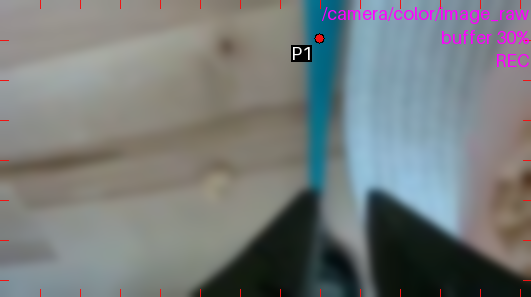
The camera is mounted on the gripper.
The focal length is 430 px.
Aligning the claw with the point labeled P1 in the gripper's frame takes 0.8 cm to the left and 3.9 cm up.
